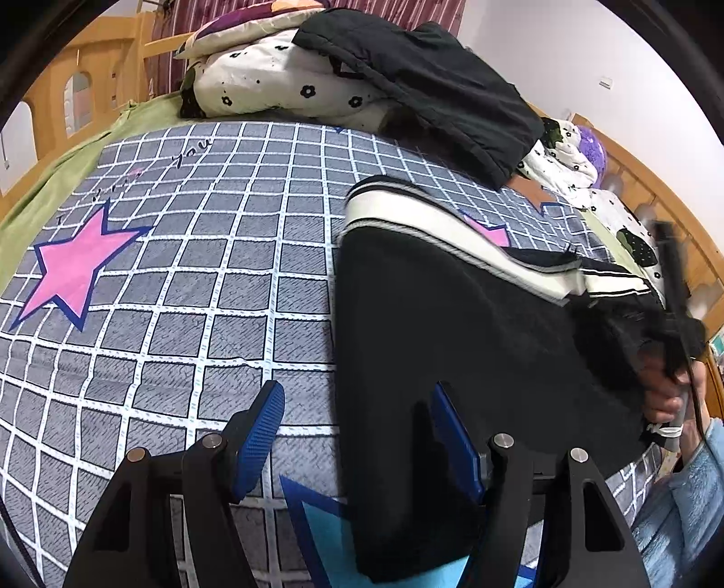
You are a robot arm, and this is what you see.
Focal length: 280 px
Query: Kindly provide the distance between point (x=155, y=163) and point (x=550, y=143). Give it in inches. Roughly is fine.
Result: 50
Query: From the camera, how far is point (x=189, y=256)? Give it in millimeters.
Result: 193
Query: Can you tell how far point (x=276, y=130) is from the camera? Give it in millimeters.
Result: 348
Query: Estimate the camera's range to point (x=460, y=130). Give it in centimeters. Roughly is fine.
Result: 37
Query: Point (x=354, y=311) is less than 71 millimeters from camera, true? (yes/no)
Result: no
